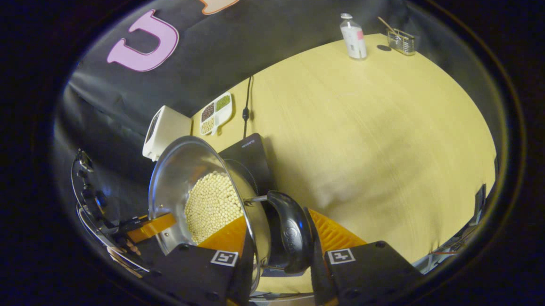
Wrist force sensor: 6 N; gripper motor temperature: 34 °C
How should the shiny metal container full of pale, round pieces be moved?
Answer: Keep it level and move it slowly so that nothing spills out.
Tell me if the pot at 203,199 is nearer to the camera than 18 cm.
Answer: nope
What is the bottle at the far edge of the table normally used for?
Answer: Holding a liquid
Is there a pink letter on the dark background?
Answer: Yes, a pink letter U.
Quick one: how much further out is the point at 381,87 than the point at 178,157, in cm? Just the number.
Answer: 5.1
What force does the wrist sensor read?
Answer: 6 N
